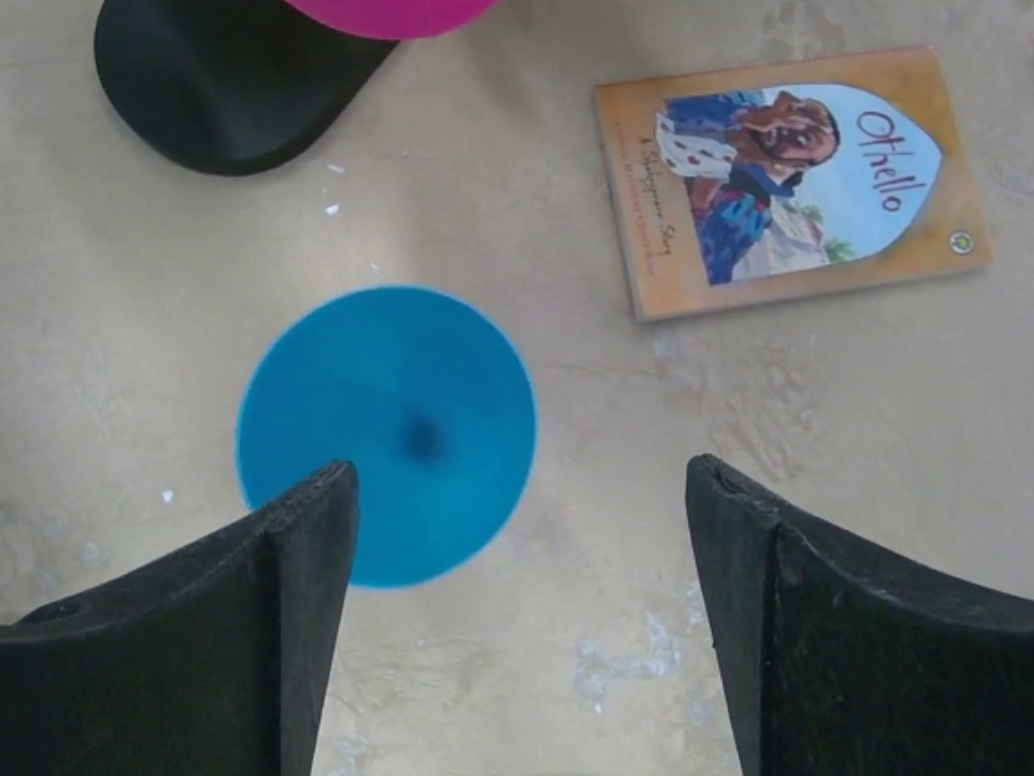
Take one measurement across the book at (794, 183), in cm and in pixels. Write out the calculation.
Actual size: about 13.0 cm
Endpoints: (776, 65), (812, 294)
Apparent size = sqrt((812 - 776)^2 + (294 - 65)^2) = 232 px
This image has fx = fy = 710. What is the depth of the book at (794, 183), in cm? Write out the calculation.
Depth = focal length * actual size / apparent size = 710 * 13.0 / 232 = 39.8 cm
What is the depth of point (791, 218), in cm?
37.4
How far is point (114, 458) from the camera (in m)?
0.35
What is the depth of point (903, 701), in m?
0.06
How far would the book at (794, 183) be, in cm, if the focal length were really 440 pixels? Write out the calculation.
Depth = focal length * actual size / apparent size = 440 * 13.0 / 232 = 24.7 cm
